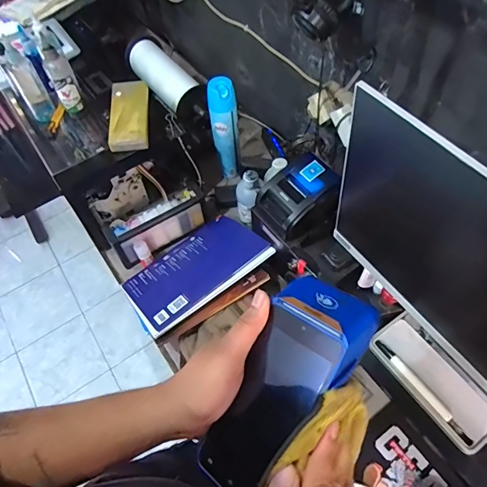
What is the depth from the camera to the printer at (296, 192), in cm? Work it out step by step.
Edges: (305, 152), (305, 241)
Actual size across the line of sight ≈ 17.8 cm
Apparent size = 241 - 152 = 89 px
Focal length ≈ 390 px
Distance = focal length × actual size / apparent size = 390 × 17.8 / 89 = 78.0 cm
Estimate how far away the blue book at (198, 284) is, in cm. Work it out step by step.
Edges: (137, 314), (252, 231)
Actual size across the line of sight ≈ 31.7 cm
Apparent size = √((252 - 137)² + (314 - 231)²) = 142 px
Distance = focal length × actual size / apparent size = 390 × 31.7 / 142 = 87.1 cm
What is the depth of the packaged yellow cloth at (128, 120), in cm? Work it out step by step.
Edges: (127, 81), (128, 151)
Actual size across the line of sight ≈ 15.2 cm
Apparent size = √((128 - 127)² + (151 - 81)²) = 70 px
Distance = focal length × actual size / apparent size = 390 × 15.2 / 70 = 84.7 cm
